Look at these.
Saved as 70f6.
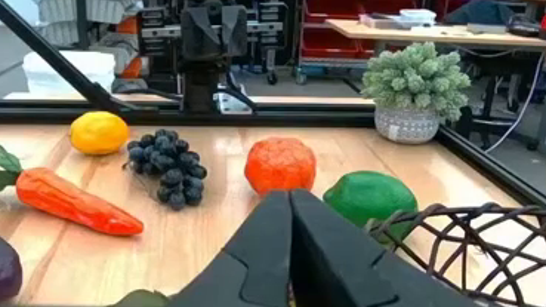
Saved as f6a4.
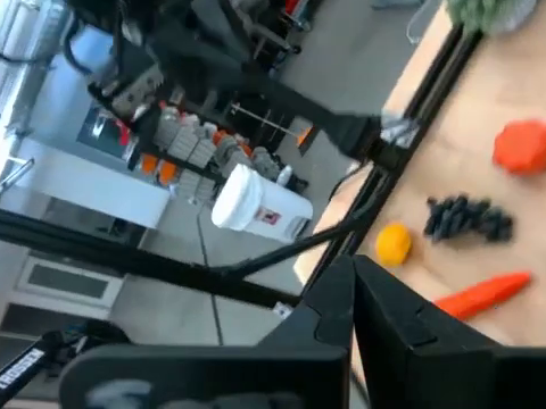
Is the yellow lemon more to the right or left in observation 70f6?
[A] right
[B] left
[B] left
